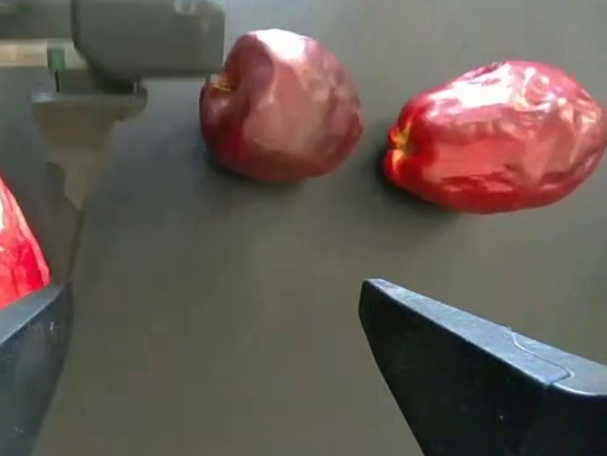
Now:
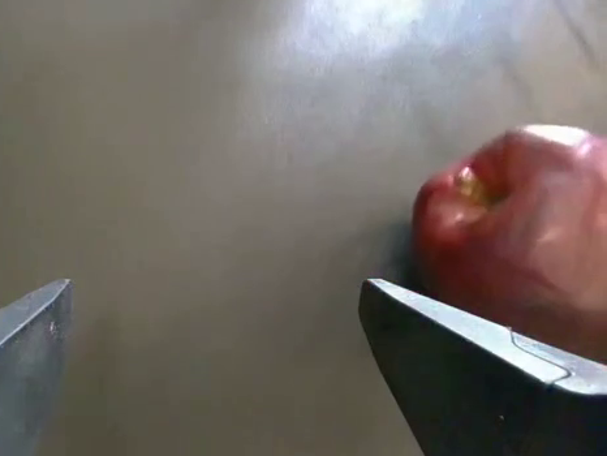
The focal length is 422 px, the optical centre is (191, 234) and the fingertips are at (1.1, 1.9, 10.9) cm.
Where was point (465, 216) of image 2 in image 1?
[221, 105]
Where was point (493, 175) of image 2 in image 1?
[233, 72]
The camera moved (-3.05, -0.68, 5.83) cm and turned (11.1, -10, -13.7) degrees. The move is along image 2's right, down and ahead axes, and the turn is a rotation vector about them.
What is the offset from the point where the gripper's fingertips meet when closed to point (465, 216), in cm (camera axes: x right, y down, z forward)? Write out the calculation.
In image 1: (221, 105)
Lens distortion: small
With the camera's turn undone = (221, 105) rotated by (-11.1, 10, 13.7) degrees = (314, 206)
Parallax in x = 314 - 465 = -151 px
Pixels from centre = 314 - 191 = 123 px
Depth = (focal length * move right - pixels from centre * move ahead) / parallax = (422 * (-3.05) - 123 * 5.83) / (-151) = (-1287.1 - 717.09) / (-151) = -2004.19 / (-151) = 13.3 cm
Right of the camera = (x - centre x) * depth / focal length = (465 - 191) * 13.3 / 422 = 8.6 cm
Down from the camera = (y - centre y) * depth / focal length = (216 - 234) * 13.3 / 422 = -0.6 cm
Offset = (right, down, depth) - fingertips = (8.6, -0.6, 13.3) - (1.1, 1.9, 10.9) = (7.5, -2.5, 2.4) cm
Would the fingertips close on that exact spot? no
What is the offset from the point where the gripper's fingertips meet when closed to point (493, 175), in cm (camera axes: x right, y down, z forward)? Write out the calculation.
In image 1: (233, 72)
Lens distortion: small
With the camera's turn undone = (233, 72) rotated by (-11.1, 10, 13.7) degrees = (333, 178)
Parallax in x = 333 - 493 = -160 px
Pixels from centre = 333 - 191 = 142 px
Depth = (focal length * move right - pixels from centre * move ahead) / parallax = (422 * (-3.05) - 142 * 5.83) / (-160) = (-1287.1 - 827.86) / (-160) = -2114.96 / (-160) = 13.2 cm
Right of the camera = (x - centre x) * depth / focal length = (493 - 191) * 13.2 / 422 = 9.4 cm
Down from the camera = (y - centre y) * depth / focal length = (175 - 234) * 13.2 / 422 = -1.8 cm
Offset = (right, down, depth) - fingertips = (9.4, -1.8, 13.2) - (1.1, 1.9, 10.9) = (8.3, -3.7, 2.3) cm
Would the fingertips close on that exact spot? no
